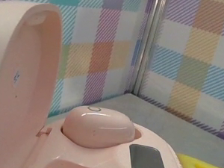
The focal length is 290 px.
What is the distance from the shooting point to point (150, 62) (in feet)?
3.205

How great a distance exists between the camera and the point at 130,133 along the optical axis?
0.086 m

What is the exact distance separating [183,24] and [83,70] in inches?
13.95

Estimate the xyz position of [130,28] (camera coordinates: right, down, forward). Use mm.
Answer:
(57, -166, 876)

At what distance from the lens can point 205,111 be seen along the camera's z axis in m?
0.896

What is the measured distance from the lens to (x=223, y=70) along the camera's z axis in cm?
84.6

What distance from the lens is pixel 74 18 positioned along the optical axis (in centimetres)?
66.1

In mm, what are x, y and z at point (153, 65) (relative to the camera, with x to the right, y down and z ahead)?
(137, -60, 974)

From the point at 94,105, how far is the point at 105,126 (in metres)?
0.728

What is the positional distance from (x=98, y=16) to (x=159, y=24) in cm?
27.5

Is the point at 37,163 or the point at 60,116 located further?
the point at 60,116

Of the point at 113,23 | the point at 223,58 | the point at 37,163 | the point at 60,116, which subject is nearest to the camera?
the point at 37,163

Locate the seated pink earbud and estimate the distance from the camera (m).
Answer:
(96, 126), 0.083 m

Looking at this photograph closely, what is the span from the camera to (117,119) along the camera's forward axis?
86 mm

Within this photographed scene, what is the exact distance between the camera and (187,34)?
89.2 cm

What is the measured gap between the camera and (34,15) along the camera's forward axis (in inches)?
2.67

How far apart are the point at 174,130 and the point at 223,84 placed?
214mm
